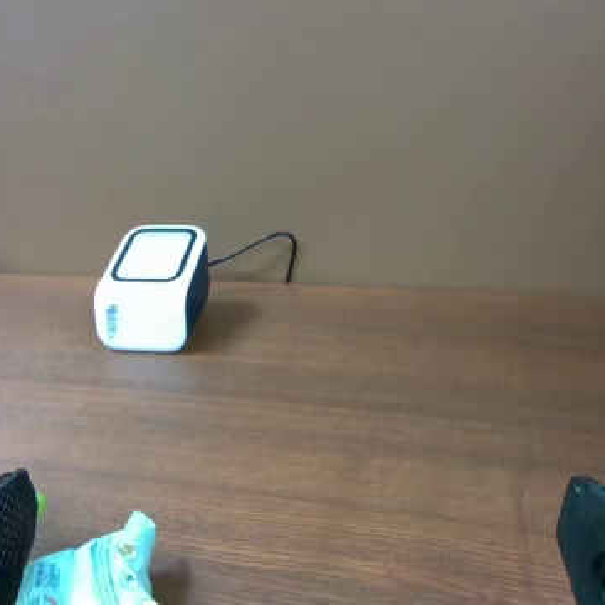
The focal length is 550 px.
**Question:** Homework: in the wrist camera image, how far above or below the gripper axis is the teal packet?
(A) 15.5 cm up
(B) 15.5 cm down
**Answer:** B

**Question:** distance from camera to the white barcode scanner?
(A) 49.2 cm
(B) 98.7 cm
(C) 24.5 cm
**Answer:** A

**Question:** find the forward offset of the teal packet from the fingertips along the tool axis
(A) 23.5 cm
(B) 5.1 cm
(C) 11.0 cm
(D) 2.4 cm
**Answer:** C

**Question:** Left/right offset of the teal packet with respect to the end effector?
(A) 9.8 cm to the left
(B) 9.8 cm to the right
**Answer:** A

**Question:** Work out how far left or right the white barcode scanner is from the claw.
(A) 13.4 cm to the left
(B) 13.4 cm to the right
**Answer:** A

